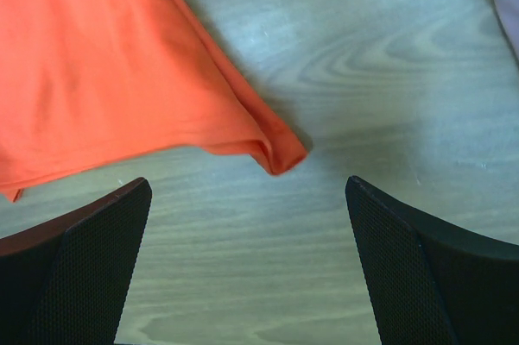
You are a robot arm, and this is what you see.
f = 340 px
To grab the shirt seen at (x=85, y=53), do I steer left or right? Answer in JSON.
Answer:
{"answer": "left"}
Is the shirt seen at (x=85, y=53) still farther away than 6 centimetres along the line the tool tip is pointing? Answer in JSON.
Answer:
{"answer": true}
